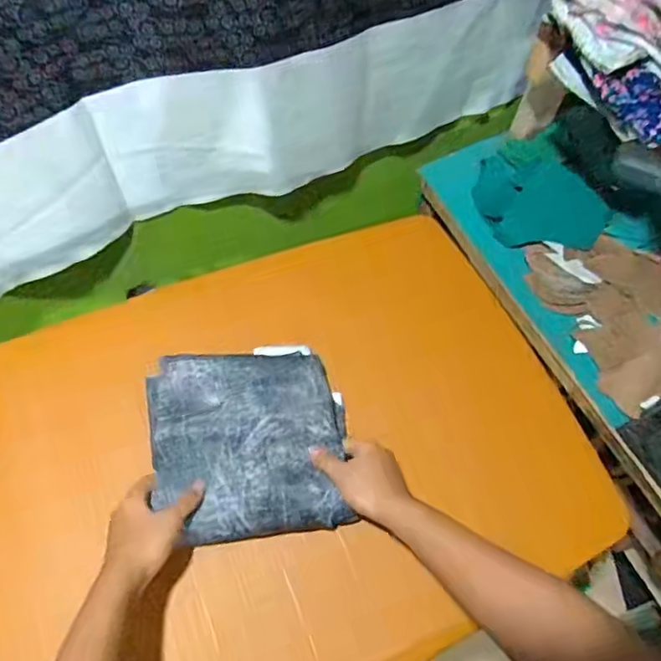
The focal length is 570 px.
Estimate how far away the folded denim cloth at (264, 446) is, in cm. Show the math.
Endpoints: (151, 449), (345, 450)
Actual span ≈ 19.9 cm
Apparent span = √((345 - 151)² + (450 - 449)²) = 194 px
Depth = focal length · actual span / apparent span = 570 · 19.9 / 194 = 58.5 cm
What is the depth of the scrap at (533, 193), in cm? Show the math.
Endpoints: (511, 139), (579, 248)
Actual span ≈ 21.3 cm
Apparent span = √((579 - 511)² + (248 - 139)²) = 128 px
Depth = focal length · actual span / apparent span = 570 · 21.3 / 128 = 94.9 cm
